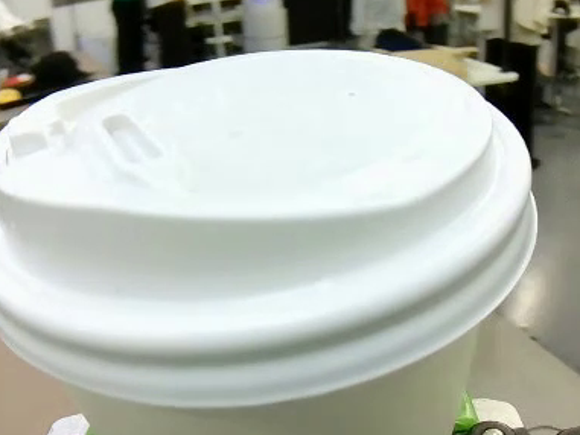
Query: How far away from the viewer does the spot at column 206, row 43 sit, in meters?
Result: about 4.769m
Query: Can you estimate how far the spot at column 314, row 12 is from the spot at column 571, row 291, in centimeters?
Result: about 552.1cm
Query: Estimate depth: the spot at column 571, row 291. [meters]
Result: about 2.175m
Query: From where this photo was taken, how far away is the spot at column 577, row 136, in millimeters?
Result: about 3832mm
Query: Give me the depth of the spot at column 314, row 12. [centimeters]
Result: about 676.8cm
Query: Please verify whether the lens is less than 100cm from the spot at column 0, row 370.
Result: yes
